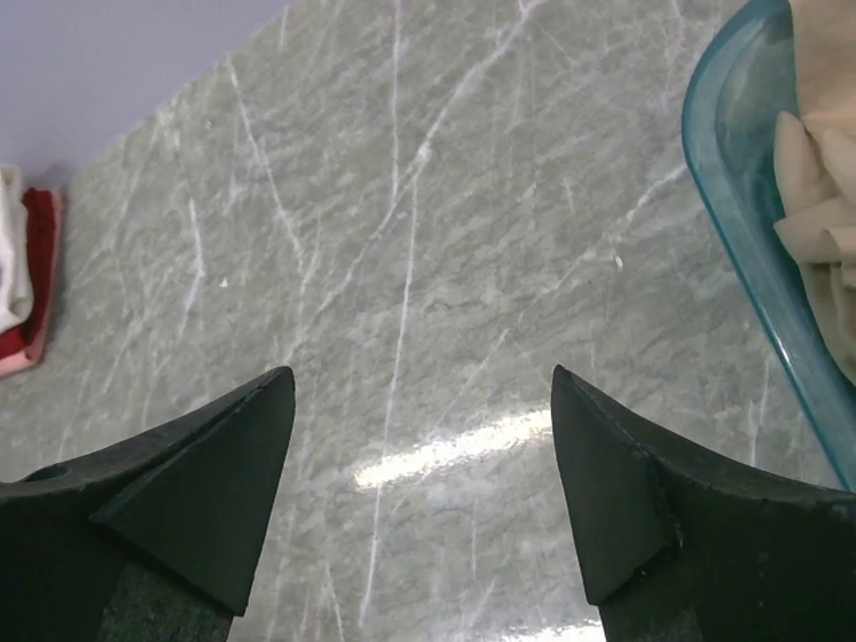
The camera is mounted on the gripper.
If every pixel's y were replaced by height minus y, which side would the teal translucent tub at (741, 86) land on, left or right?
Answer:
right
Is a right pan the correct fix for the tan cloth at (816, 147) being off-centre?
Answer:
yes
